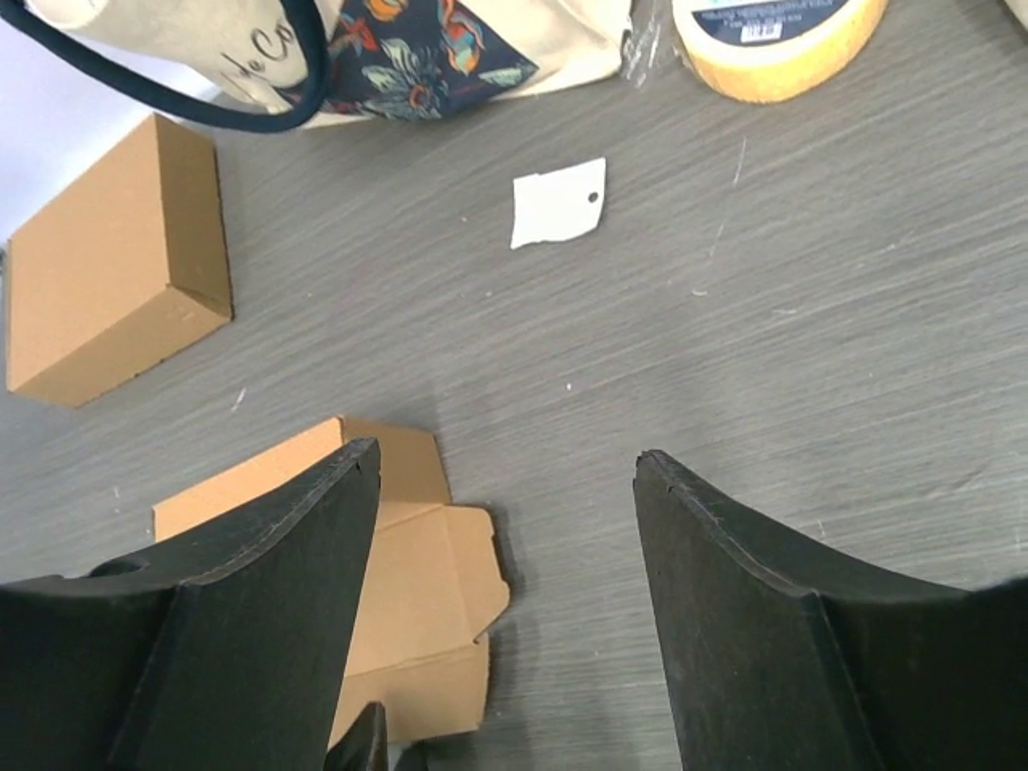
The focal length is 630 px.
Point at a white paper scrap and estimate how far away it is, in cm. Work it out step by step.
Location: (558, 204)
Edges: (515, 215), (604, 194)
Size in pixels = √((604 - 515)² + (215 - 194)²) = 91 px
Actual size ≈ 6.3 cm
Distance = focal length · actual size / size in pixels = 630 · 6.3 / 91 = 43.6 cm
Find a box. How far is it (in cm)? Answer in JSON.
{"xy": [116, 280], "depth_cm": 54.4}
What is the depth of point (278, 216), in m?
0.551
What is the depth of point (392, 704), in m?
0.404
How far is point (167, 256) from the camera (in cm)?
51.6
